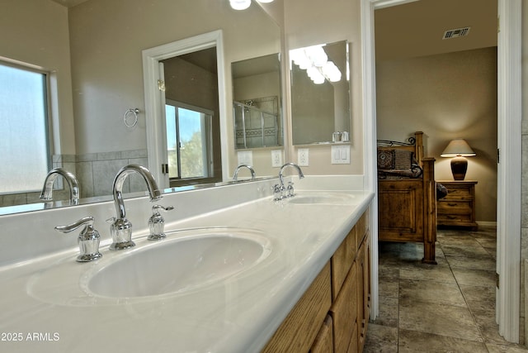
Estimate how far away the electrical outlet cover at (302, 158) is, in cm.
217.4
